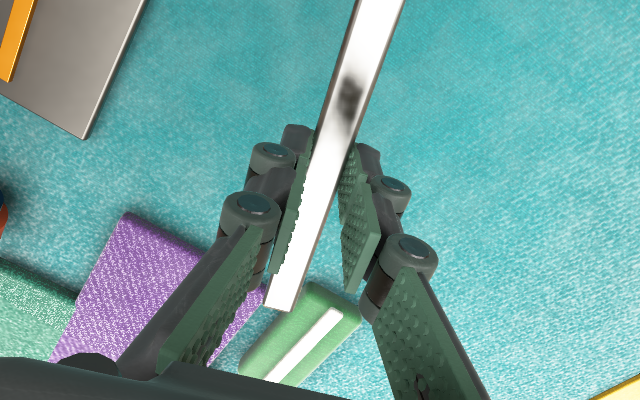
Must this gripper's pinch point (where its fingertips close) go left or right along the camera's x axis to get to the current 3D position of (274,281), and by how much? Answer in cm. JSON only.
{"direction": "left", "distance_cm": 2.6}

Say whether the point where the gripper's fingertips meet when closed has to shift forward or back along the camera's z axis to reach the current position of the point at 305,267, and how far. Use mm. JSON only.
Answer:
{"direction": "forward", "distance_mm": 39}

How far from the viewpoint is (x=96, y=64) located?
1.176ft

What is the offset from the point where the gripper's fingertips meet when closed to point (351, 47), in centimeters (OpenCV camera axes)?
(1.0, -4.9, -1.3)

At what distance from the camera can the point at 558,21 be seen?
34.4 centimetres

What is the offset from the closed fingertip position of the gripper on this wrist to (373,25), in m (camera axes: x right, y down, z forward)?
(0.018, -0.056, -0.017)

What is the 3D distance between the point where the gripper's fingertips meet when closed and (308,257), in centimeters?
5.2

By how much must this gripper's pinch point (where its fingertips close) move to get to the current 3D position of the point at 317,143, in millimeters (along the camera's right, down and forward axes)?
(-3, -15, 6)

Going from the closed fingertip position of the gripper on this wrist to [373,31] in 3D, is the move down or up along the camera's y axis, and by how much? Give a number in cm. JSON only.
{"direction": "up", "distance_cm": 5.4}

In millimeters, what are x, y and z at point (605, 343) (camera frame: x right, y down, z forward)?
(360, 181, 518)

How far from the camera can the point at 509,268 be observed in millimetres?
467

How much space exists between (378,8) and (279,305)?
152 mm

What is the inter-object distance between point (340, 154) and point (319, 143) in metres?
0.010

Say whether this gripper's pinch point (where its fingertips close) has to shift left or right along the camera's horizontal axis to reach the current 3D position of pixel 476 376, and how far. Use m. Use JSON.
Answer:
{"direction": "right", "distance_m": 0.029}

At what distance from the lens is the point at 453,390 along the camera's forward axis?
0.080 metres

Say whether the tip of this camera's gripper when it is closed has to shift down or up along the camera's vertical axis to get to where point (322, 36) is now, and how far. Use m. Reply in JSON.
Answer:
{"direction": "up", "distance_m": 0.132}

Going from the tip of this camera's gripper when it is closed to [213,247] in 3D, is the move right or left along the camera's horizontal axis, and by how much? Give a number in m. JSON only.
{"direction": "left", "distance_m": 0.029}

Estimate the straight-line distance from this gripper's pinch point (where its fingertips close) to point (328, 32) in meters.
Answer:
0.227

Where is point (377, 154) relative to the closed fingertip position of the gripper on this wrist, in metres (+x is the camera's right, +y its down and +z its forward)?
(0.022, -0.011, 0.006)
